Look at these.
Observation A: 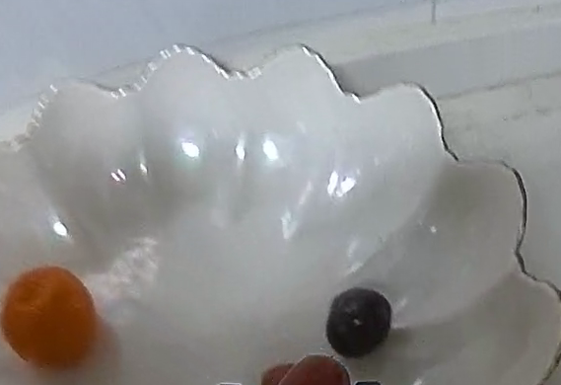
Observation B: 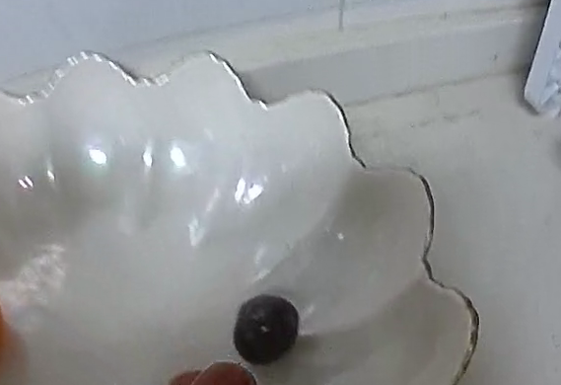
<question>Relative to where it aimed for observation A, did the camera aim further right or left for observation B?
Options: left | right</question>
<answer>right</answer>
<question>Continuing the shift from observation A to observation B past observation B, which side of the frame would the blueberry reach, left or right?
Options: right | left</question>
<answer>left</answer>
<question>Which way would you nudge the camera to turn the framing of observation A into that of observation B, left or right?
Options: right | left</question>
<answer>right</answer>
